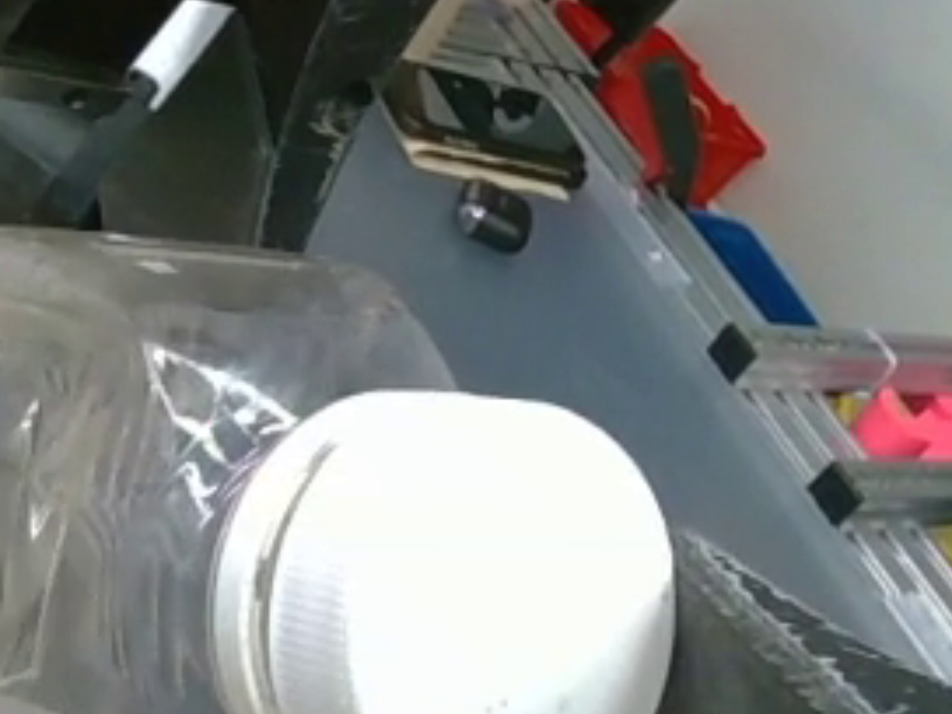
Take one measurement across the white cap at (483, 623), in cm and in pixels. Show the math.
Physical size ≈ 4.2 cm
Edges: (215, 590), (670, 647)
Size in the image = √((670 - 215)² + (647 - 590)²) = 459 px
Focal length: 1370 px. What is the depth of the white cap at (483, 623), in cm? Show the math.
Depth = focal length · physical size / size in the image = 1370 · 4.2 / 459 = 12.5 cm
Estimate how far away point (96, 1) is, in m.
0.244
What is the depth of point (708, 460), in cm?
76.1
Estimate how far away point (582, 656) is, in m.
0.119
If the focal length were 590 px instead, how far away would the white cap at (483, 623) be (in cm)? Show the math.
Depth = focal length · physical size / size in the image = 590 · 4.2 / 459 = 5.4 cm
